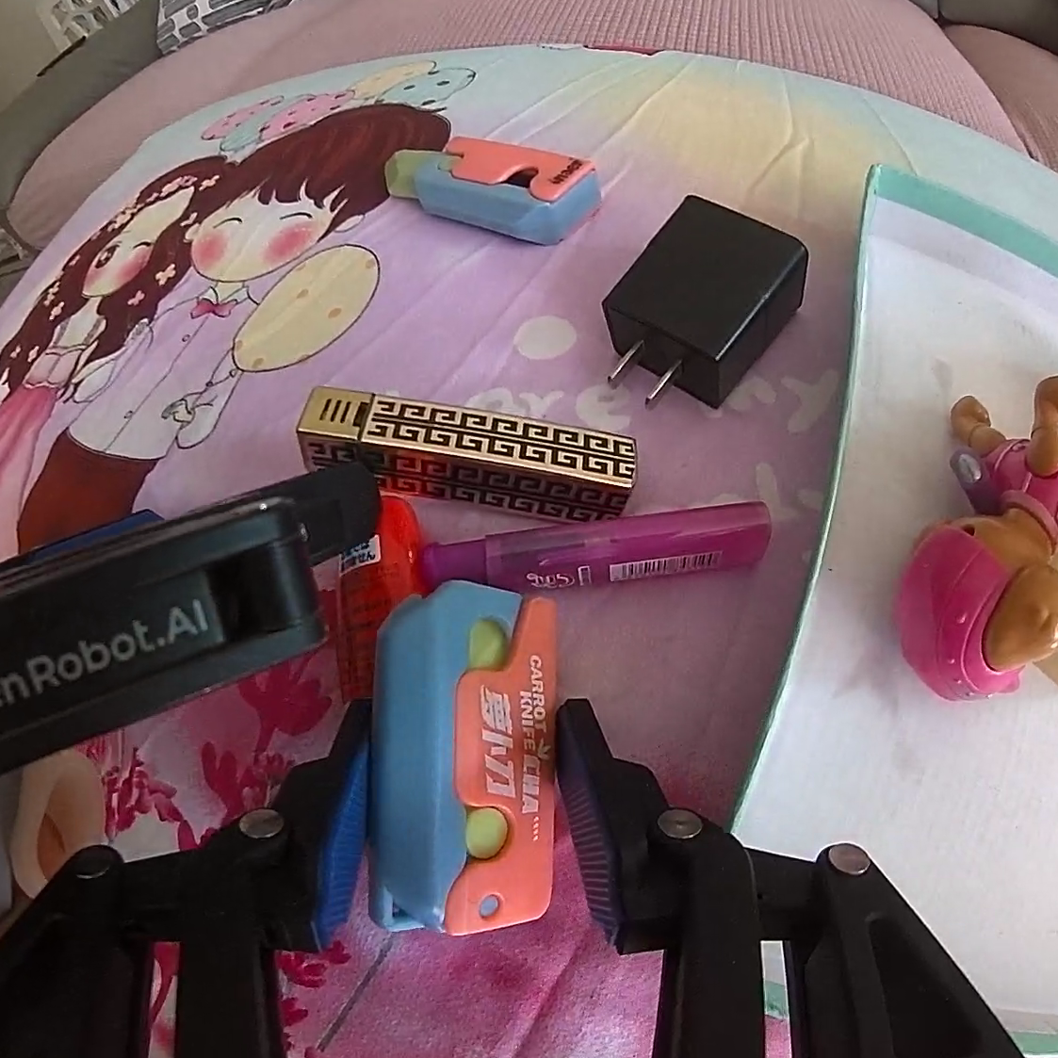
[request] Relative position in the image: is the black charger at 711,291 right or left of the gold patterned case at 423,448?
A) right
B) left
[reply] A)
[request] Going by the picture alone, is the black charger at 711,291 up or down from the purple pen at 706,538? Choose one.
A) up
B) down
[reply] A)
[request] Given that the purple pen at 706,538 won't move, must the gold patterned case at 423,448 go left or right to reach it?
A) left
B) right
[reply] B)
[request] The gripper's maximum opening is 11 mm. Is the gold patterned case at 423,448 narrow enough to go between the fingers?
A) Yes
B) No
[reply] B)
